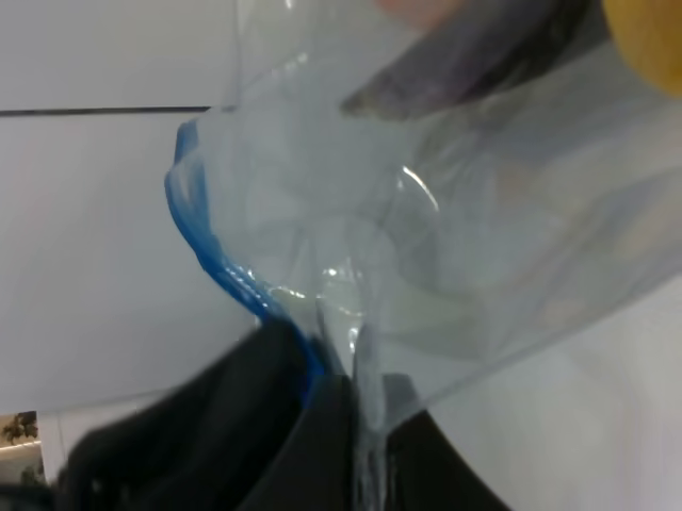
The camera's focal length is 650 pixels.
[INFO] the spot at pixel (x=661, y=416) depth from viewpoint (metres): 0.250
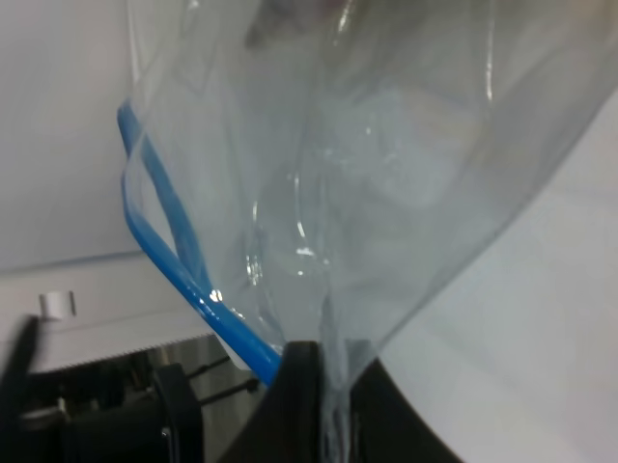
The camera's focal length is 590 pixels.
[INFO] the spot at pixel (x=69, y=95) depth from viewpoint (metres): 0.773
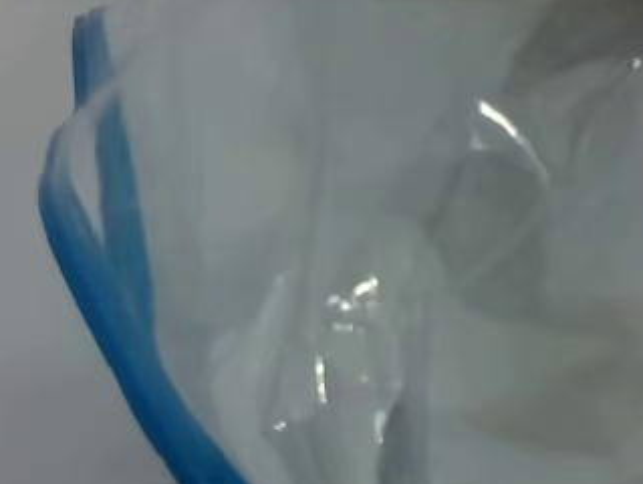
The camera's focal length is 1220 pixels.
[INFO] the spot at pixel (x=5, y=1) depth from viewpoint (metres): 0.778
